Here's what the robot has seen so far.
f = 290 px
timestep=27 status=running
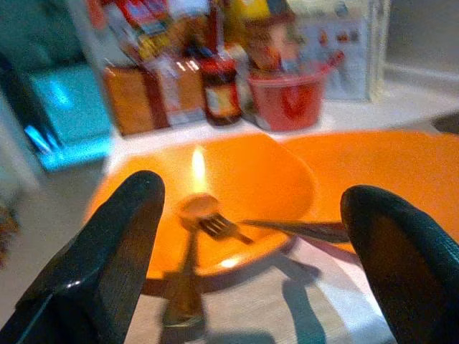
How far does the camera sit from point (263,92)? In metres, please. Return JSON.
{"value_m": 0.416}

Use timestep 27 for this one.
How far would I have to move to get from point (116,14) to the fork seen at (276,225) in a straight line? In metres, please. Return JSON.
{"value_m": 0.410}

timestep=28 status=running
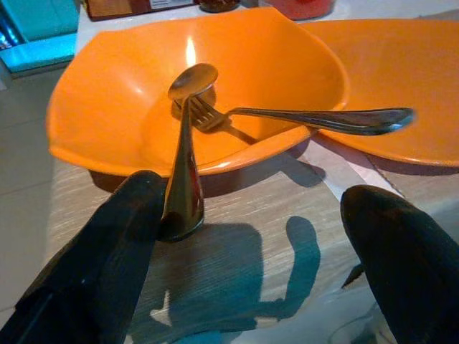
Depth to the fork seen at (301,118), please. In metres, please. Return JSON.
{"value_m": 0.137}

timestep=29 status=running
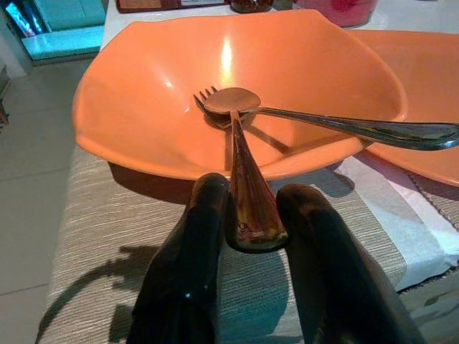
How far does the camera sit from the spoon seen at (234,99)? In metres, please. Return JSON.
{"value_m": 0.213}

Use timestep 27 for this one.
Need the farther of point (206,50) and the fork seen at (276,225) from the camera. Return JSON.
{"value": "point (206,50)"}

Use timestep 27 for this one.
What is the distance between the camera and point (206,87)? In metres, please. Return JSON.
{"value_m": 0.474}

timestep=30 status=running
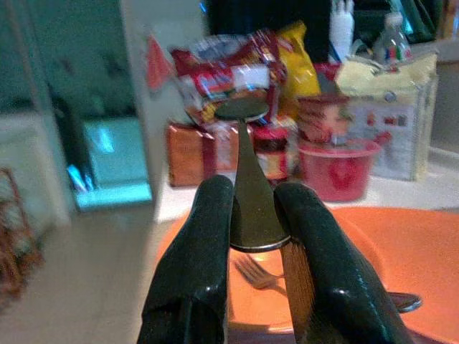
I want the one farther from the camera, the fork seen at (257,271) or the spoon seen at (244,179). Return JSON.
{"value": "fork"}

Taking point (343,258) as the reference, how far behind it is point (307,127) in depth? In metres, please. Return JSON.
{"value_m": 0.443}

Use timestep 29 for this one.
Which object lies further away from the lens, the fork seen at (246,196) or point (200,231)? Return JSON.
{"value": "fork seen at (246,196)"}

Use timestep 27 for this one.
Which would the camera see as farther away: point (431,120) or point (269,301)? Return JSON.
{"value": "point (431,120)"}

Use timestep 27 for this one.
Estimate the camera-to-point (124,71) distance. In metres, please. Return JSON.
{"value_m": 0.465}

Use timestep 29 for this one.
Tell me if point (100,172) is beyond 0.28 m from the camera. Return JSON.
{"value": false}

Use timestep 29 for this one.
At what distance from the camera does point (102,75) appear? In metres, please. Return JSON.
{"value_m": 0.183}

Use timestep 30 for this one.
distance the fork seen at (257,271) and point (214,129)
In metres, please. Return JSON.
{"value_m": 0.303}

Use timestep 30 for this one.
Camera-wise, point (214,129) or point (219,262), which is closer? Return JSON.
{"value": "point (219,262)"}

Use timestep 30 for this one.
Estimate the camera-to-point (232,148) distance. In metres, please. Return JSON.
{"value_m": 0.532}

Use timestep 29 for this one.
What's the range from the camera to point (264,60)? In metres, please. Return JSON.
{"value_m": 0.226}

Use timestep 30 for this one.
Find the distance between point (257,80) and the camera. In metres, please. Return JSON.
{"value_m": 0.498}

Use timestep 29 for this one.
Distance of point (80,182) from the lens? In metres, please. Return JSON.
{"value_m": 0.189}

